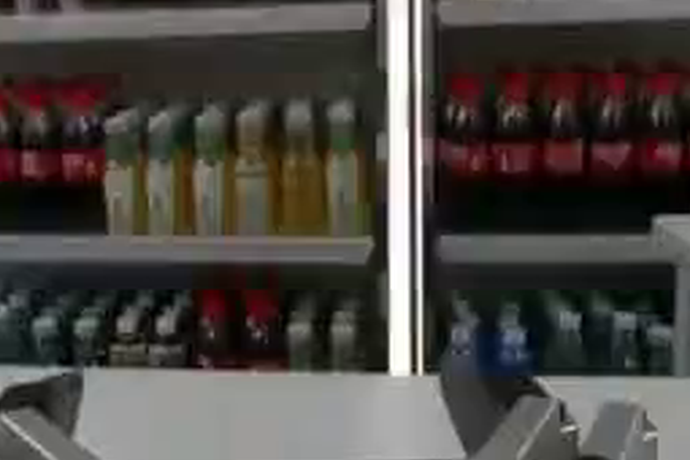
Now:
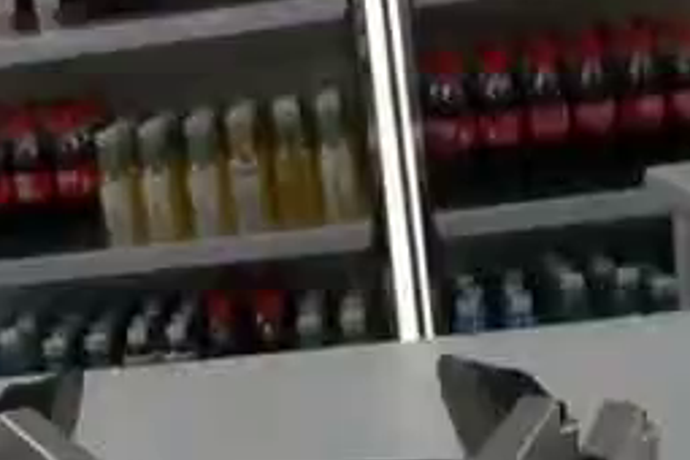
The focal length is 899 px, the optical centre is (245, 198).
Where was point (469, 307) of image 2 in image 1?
[462, 334]
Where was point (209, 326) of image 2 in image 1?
[200, 323]
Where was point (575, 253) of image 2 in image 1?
[574, 291]
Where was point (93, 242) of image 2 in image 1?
[92, 227]
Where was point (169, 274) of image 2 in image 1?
[164, 268]
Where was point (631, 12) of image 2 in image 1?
[658, 54]
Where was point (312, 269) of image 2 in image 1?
[308, 275]
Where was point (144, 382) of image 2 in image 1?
[112, 388]
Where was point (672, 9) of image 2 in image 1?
out of view
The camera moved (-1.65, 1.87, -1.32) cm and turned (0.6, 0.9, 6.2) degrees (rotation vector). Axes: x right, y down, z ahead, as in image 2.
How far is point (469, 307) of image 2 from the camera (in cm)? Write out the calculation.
In image 1: (462, 334)
Lens distortion: small
Without the rotation = (462, 334) rotated by (-0.6, -0.9, -6.2) degrees = (461, 320)
Shift in y = 320 - 307 = 13 px
Pixels from centre = 320 - 198 = 122 px
Depth = (focal length × move down - pixels from centre × move ahead) / shift = (899 × 1.87 - 122 × (-1.32)) / 13 = (1681.13 - (-161.04)) / 13 = 1842.17 / 13 = 141.7 cm
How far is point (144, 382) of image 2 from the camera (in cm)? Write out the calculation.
In image 1: (112, 388)
Lens distortion: small
Without the rotation = (112, 388) rotated by (-0.6, -0.9, -6.2) degrees = (119, 412)
Shift in y = 412 - 382 = 30 px
Pixels from centre = 412 - 198 = 214 px
Depth = (focal length × move down - pixels from centre × move ahead) / shift = (899 × 1.87 - 214 × (-1.32)) / 30 = (1681.13 - (-282.48)) / 30 = 1963.61 / 30 = 65.5 cm
